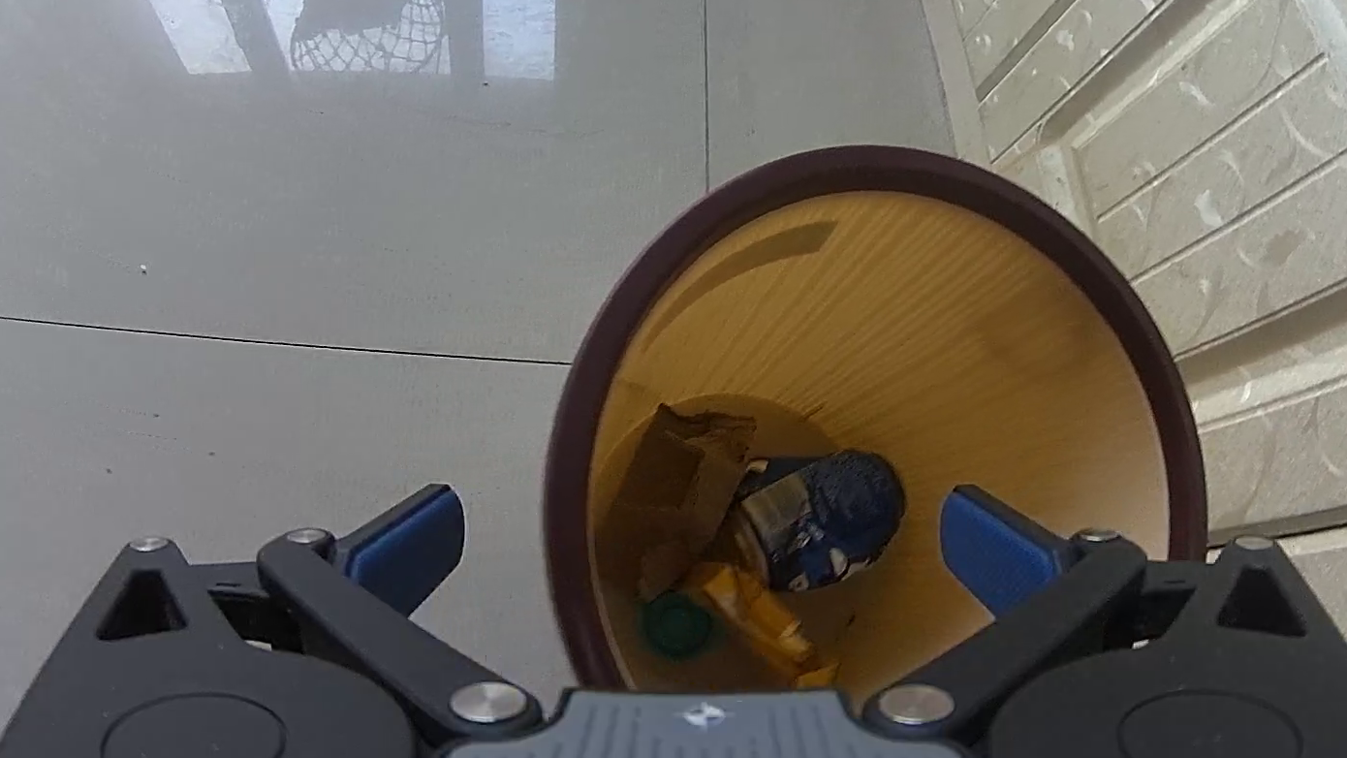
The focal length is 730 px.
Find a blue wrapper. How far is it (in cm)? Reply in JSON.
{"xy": [808, 520], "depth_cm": 40.6}
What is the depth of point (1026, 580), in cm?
10.2
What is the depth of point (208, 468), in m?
0.381
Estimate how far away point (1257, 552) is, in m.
0.078
